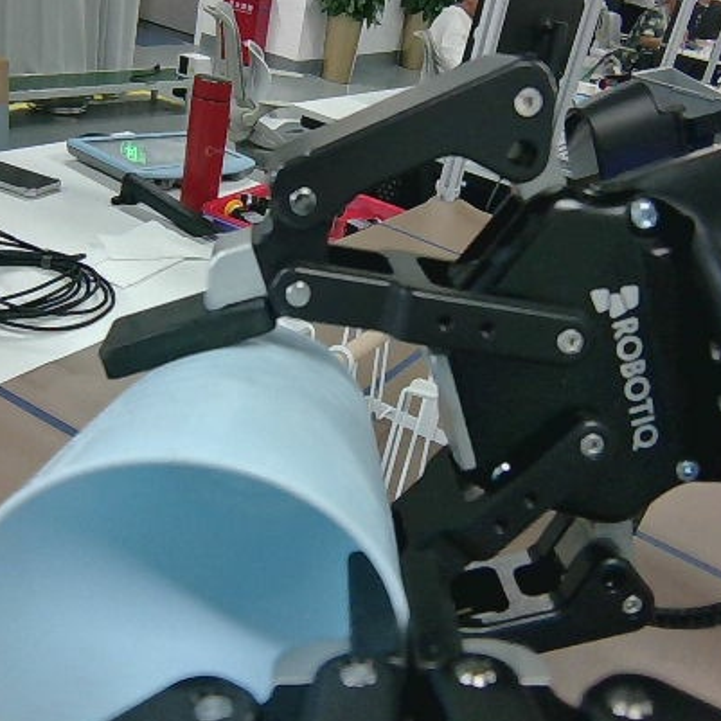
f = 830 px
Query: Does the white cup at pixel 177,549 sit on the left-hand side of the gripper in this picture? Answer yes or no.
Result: yes
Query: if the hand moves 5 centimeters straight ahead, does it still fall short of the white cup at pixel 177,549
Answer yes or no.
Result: no
